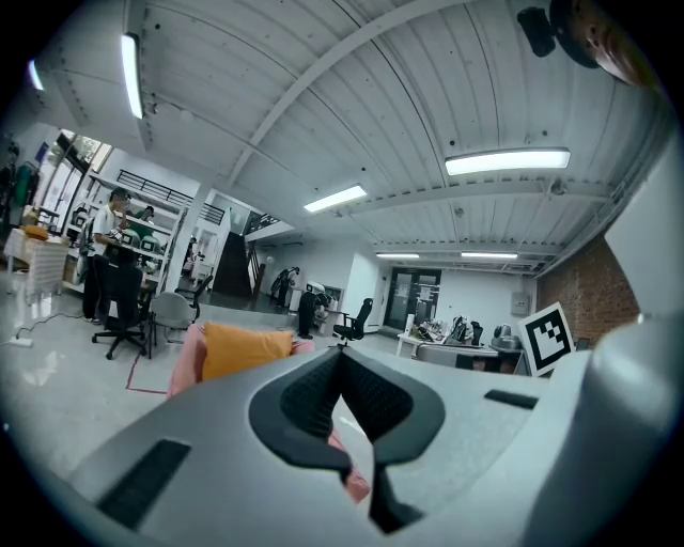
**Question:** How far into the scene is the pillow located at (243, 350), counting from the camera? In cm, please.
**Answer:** 54.5cm

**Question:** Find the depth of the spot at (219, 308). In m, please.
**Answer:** 2.864m

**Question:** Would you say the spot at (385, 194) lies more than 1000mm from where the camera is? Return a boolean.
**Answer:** true

